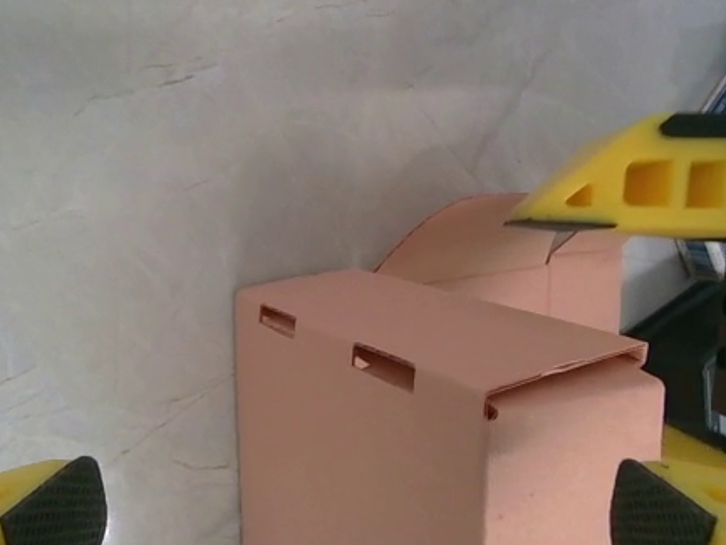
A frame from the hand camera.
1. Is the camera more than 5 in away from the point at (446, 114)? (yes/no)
Yes
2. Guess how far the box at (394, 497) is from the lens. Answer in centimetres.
13 cm
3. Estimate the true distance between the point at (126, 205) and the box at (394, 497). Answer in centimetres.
10 cm
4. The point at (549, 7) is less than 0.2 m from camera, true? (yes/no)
No
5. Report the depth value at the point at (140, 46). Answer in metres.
0.16 m
